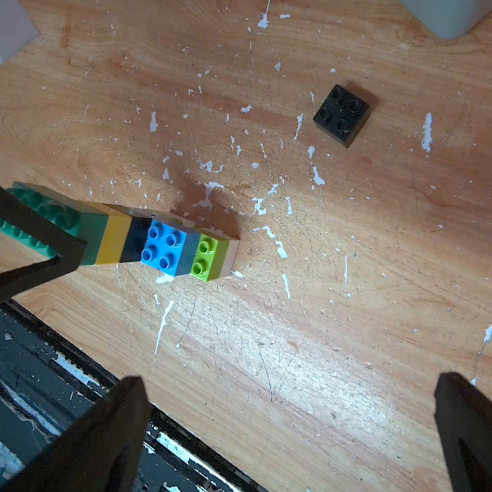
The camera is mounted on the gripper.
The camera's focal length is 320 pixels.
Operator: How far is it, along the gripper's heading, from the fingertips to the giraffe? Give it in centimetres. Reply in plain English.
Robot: 13.5 centimetres from the fingertips.
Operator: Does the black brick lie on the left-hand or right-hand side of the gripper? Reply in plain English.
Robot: The black brick? right.
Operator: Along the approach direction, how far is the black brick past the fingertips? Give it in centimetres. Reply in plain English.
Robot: 18.4 centimetres or so.
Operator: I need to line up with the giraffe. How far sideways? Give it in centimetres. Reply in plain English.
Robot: 9.7 centimetres to the left.
